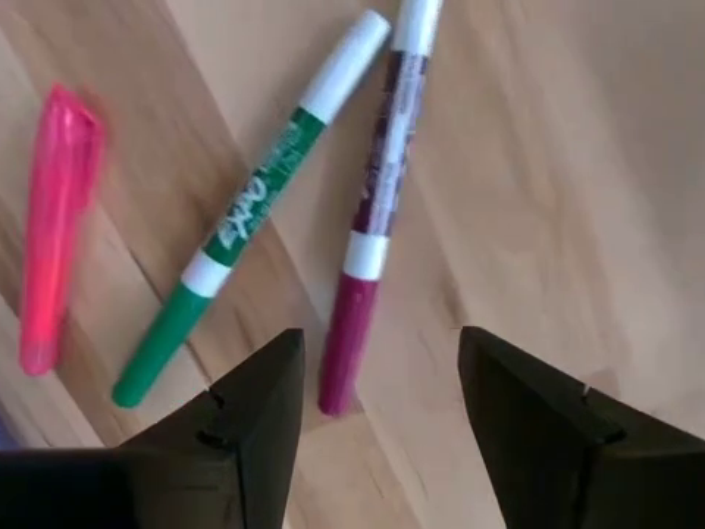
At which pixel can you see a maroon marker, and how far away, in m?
(378, 207), 0.133 m

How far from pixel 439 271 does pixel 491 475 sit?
0.230ft

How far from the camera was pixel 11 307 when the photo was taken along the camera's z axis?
0.15 metres

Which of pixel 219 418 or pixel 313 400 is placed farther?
pixel 313 400

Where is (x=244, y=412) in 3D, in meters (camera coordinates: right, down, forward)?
(-0.015, 0.021, 0.068)

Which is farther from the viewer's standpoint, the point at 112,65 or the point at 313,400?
the point at 313,400

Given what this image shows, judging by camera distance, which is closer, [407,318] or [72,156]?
[72,156]

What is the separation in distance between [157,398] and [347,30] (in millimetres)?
129

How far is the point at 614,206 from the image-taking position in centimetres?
14.5

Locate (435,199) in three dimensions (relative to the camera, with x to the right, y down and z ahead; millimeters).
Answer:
(25, -19, 142)

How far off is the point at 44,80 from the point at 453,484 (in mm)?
183

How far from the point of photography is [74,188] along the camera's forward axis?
0.430ft

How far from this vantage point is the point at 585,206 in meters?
0.14

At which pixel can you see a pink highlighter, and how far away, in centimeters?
[56, 221], 13.2 centimeters

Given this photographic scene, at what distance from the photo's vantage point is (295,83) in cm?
13.1

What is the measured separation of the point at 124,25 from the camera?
125 mm

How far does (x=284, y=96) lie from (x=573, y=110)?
8.2 cm

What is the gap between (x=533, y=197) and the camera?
14.3cm

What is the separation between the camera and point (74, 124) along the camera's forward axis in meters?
0.13

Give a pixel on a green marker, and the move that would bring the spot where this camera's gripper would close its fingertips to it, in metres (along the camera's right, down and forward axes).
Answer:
[248, 221], offset (-0.037, -0.031, 0.023)
